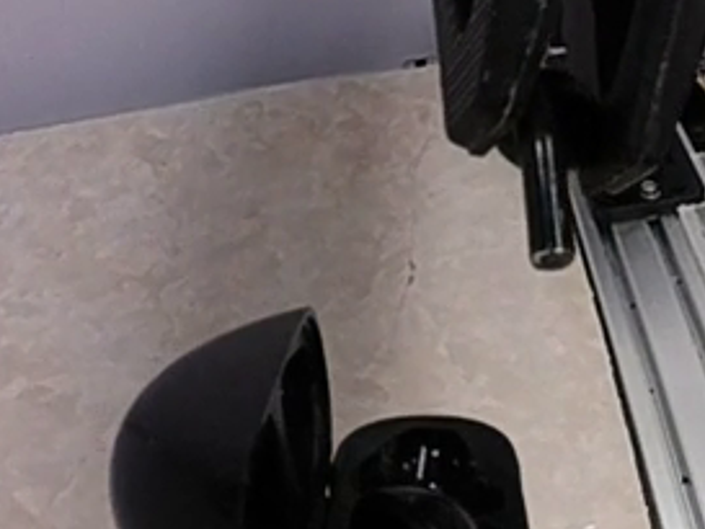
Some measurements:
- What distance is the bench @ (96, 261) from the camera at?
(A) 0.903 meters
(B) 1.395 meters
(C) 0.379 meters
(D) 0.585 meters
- (D) 0.585 meters
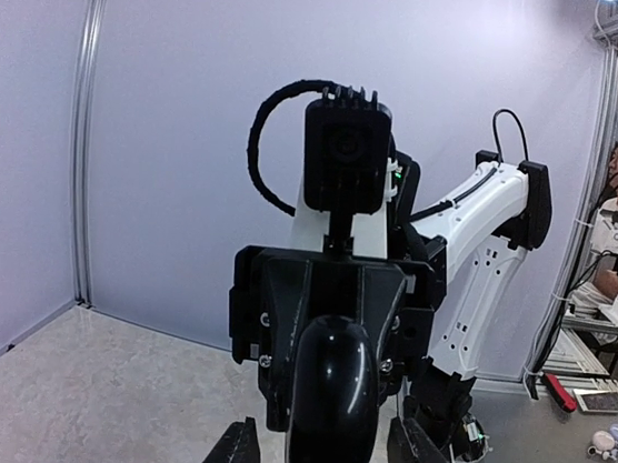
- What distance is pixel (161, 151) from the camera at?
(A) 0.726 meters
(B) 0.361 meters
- (A) 0.726 meters
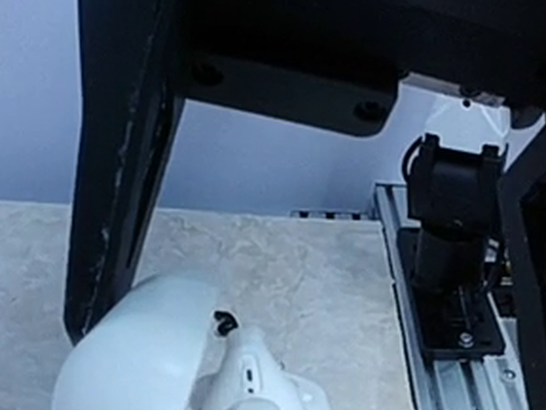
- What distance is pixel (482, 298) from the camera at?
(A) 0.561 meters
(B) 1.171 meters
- (A) 0.561 meters
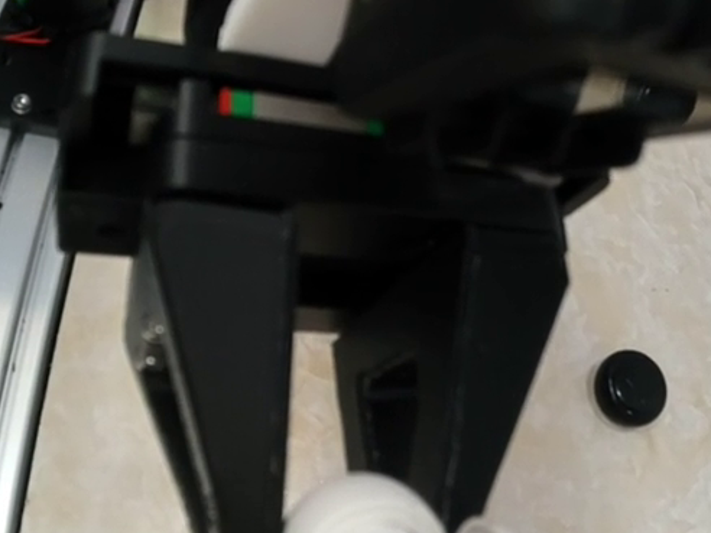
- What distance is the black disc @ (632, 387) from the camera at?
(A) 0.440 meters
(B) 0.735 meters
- (A) 0.440 meters
